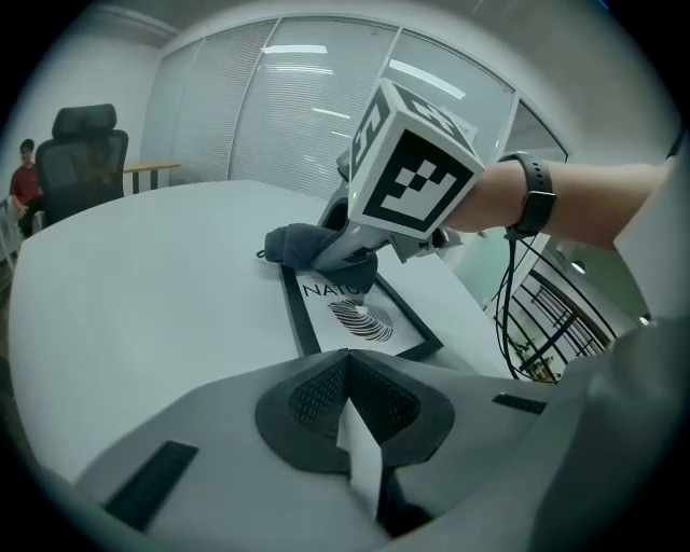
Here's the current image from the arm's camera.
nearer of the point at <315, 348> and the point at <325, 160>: the point at <315, 348>
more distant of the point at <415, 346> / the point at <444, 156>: the point at <415, 346>
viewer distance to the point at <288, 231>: 0.180 meters
